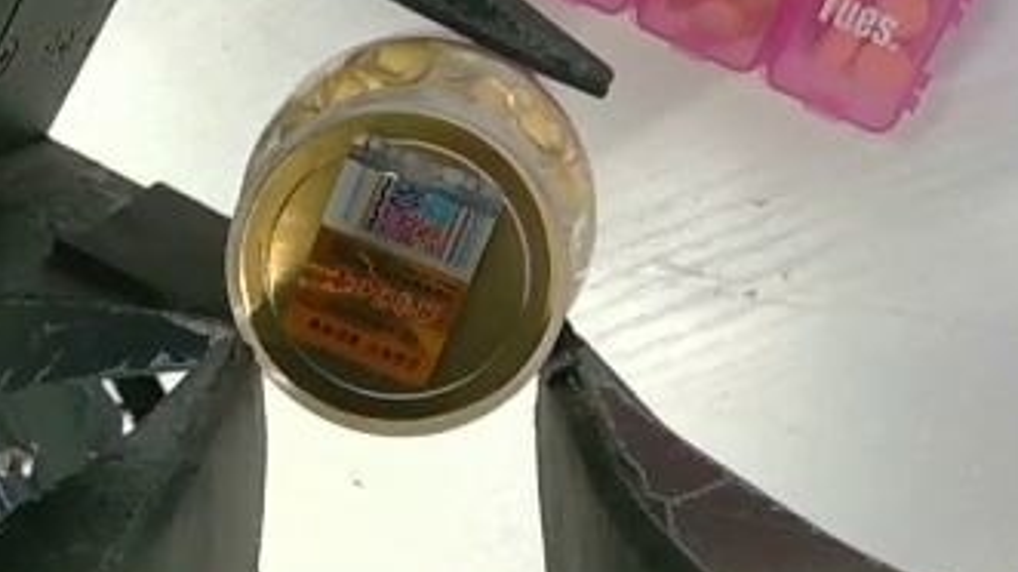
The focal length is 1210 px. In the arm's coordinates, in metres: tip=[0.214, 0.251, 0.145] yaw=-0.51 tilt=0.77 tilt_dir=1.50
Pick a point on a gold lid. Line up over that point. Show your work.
Gold lid: pixel (484, 349)
Spot straight below the gripper: (403, 357)
Gap right in the picture ≈ 0.013 m
Gap up in the picture ≈ 0.005 m
Picture right, in the arm's axes = (cos(yaw), sin(yaw)) = (cos(-0.51), sin(-0.51)) = (0.873, -0.488)
Picture up, in the arm's axes = (-sin(yaw), cos(yaw)) = (0.488, 0.873)
Move = gap right · picture right + gap up · picture up = 0.013 · (0.873, -0.488) + 0.005 · (0.488, 0.873) = (0.014, -0.002) m
Goal = tip + move = (0.214, 0.251) + (0.014, -0.002) = (0.228, 0.249) m
Distance to move = √(0.014² + (-0.002)²) = 0.014 m
Lined up to begin with (within 0.02 m)? 0.014 < 0.02, so yes
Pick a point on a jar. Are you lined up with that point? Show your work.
Jar: pixel (413, 219)
Spot straight below the gripper: (403, 357)
Gap right in the picture ≈ 0.005 m
Gap up in the picture ≈ 0.020 m
Picture right, in the arm's axes = (cos(yaw), sin(yaw)) = (cos(-0.51), sin(-0.51)) = (0.873, -0.488)
Picture up, in the arm's axes = (-sin(yaw), cos(yaw)) = (0.488, 0.873)
Move = gap right · picture right + gap up · picture up = 0.005 · (0.873, -0.488) + 0.020 · (0.488, 0.873) = (0.014, 0.015) m
Goal = tip + move = (0.214, 0.251) + (0.014, 0.015) = (0.228, 0.266) m
Distance to move = √(0.014² + 0.015²) = 0.021 m
Lined up (within 0.02 m)? 0.021 ≥ 0.02, so no
